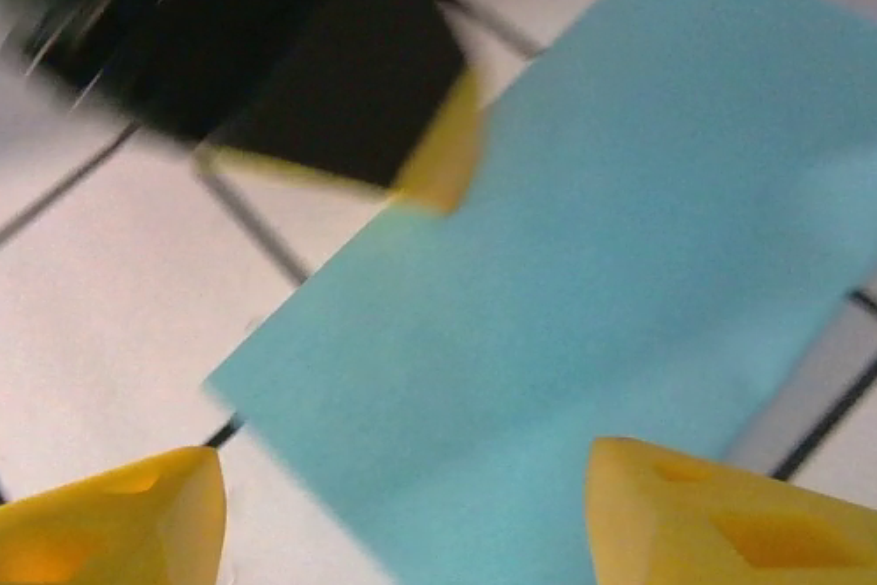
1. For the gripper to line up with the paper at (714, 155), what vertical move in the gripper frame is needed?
Up 0.003 meters.
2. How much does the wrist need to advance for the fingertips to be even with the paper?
0.115 meters.
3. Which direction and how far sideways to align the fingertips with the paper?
Right 0.090 meters.
